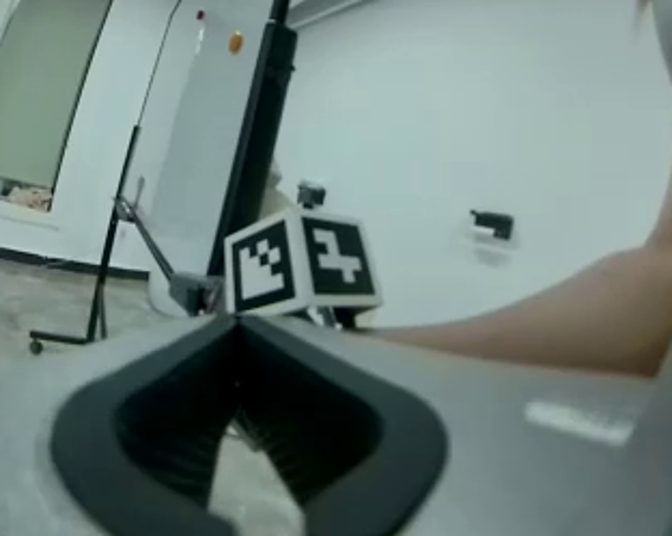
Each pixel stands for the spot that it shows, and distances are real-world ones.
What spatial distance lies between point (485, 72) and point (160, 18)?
2.394m

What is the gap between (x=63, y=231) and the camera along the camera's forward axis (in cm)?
181.1

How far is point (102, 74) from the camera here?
5.394 feet

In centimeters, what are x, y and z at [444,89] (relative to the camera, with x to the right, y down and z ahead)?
(59.5, -83.7, 151.1)

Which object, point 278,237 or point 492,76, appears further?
point 492,76

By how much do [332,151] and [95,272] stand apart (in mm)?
1975

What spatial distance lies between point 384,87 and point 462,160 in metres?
0.659

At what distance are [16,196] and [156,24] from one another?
179.6 cm

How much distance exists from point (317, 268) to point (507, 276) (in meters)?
1.375

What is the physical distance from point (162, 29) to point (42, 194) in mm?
1681

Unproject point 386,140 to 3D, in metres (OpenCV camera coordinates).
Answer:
(0.302, -0.668, 1.738)

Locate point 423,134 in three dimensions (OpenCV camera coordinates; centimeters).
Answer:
(46.8, -63.9, 160.4)

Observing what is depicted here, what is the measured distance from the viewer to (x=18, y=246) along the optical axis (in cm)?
159.1

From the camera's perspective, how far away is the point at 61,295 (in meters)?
1.573

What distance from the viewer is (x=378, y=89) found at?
176.0cm

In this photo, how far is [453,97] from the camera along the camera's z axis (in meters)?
1.490

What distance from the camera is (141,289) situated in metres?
2.171

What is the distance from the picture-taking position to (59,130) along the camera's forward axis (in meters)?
1.600

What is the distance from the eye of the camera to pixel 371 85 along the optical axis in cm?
179.1

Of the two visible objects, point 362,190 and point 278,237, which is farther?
point 362,190

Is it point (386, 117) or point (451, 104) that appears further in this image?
point (386, 117)
